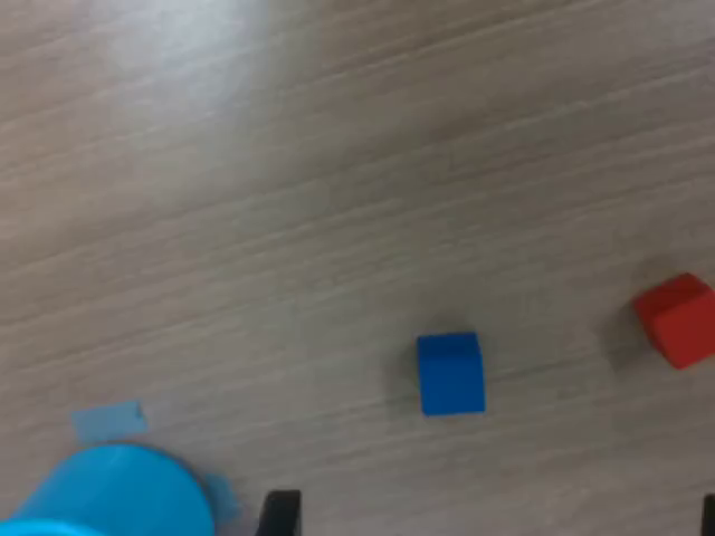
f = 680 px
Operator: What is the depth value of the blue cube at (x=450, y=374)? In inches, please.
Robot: 10.7 inches
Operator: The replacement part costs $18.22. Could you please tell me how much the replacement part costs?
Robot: $18.22
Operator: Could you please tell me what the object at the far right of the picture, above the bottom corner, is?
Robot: It is a red cube.
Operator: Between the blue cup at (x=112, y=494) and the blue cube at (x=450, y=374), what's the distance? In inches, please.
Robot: 5.6 inches
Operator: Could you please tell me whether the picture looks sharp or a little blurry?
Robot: A little blurry
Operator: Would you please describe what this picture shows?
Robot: A wood-grain surface seen from above holds a blue cube, a red cube, pieces of light blue tape and a bright blue rounded object, with dark gripper tips at the bottom edge.
